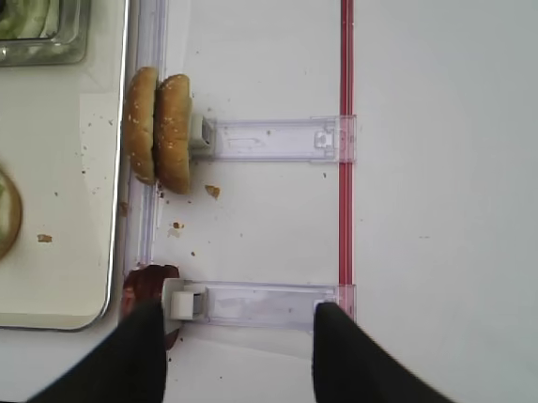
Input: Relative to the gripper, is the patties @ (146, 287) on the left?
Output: Yes.
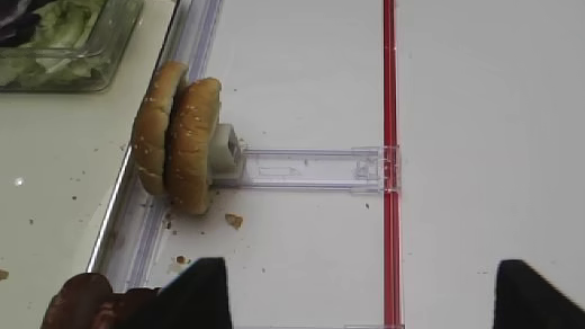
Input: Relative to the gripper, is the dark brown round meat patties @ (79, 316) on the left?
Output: Yes.
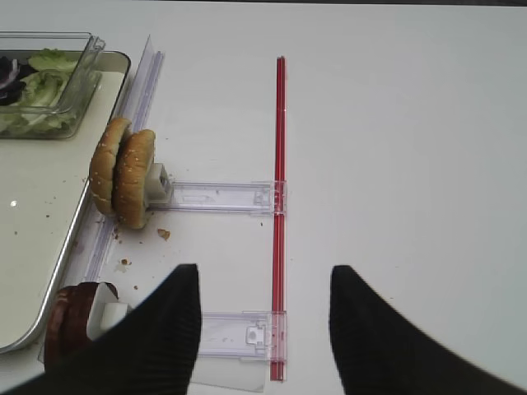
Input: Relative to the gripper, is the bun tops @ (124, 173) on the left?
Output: Yes.
